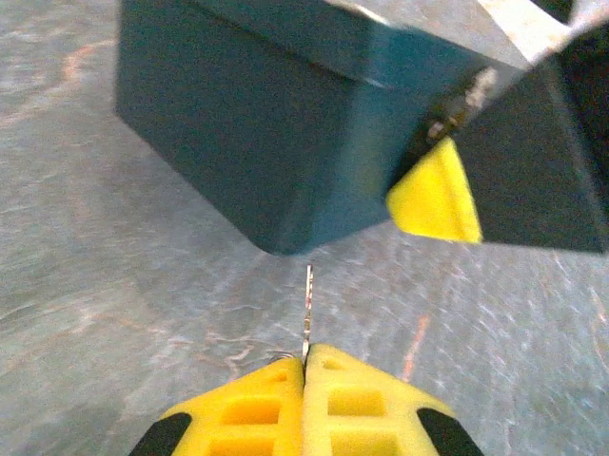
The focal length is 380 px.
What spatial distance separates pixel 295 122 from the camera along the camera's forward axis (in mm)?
101

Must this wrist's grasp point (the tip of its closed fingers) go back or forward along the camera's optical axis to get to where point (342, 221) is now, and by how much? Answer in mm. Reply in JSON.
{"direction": "forward", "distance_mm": 36}

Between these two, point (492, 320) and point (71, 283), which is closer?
point (71, 283)

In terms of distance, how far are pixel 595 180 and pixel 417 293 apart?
0.524 feet

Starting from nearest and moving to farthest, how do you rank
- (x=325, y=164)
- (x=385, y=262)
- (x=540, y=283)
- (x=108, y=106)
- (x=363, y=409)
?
(x=363, y=409) < (x=325, y=164) < (x=108, y=106) < (x=385, y=262) < (x=540, y=283)

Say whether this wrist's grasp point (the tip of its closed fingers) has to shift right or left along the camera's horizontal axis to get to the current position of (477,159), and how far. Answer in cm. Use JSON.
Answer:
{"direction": "right", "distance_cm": 5.5}

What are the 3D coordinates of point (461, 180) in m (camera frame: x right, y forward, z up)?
(0.052, 0.121, 0.016)

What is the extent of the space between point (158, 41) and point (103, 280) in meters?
0.10

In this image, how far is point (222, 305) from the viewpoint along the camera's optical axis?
187mm

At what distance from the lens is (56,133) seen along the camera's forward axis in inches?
7.34

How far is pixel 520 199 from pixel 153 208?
163mm

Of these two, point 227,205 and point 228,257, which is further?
point 228,257

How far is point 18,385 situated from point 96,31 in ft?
0.66

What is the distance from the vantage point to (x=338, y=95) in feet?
0.30

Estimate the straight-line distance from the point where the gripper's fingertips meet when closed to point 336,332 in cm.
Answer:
12.1

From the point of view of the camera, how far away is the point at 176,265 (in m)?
0.18

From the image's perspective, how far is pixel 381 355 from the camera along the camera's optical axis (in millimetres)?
217

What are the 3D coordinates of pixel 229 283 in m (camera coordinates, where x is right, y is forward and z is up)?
(-0.036, 0.194, -0.028)

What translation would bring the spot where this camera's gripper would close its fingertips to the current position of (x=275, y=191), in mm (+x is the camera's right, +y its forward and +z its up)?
(-8, 19, 46)

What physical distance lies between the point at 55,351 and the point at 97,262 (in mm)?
40

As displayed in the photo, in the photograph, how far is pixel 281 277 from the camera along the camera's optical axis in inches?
8.26

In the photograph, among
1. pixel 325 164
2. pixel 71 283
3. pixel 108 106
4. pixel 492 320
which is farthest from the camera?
pixel 492 320

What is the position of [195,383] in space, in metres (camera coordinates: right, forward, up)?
(-0.046, 0.166, -0.069)

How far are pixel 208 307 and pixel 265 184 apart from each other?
0.09 m

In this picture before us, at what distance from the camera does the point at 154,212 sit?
7.56 inches

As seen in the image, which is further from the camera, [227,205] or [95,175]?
[95,175]

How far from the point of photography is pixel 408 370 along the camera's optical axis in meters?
0.22
